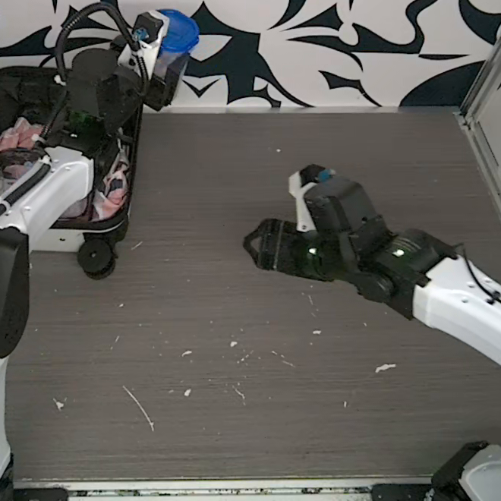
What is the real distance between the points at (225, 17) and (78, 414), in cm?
74.6
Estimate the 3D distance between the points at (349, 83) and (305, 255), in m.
0.650
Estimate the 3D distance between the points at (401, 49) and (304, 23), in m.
0.234
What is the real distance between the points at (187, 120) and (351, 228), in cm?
67.9
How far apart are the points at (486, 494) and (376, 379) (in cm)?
26.0
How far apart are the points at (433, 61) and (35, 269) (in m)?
0.910
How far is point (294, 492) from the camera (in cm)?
78.8
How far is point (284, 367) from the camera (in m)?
0.893
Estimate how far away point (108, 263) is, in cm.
96.9
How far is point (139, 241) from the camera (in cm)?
103.7
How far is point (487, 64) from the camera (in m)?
1.195
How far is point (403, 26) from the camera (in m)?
1.132
